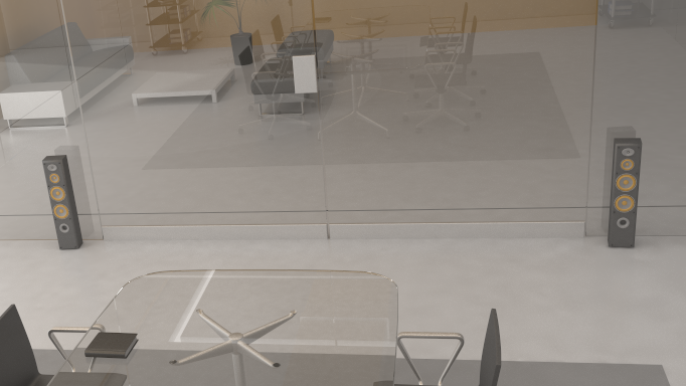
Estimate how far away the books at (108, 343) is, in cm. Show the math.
Endpoints: (88, 345), (135, 345)
Real span: about 20.0 cm
Apparent span = 135 - 88 = 47 px
Focal length: about 890 px
Distance from the camera = focal length * real span / apparent span = 890 * 20.0 / 47 = 378.7 cm
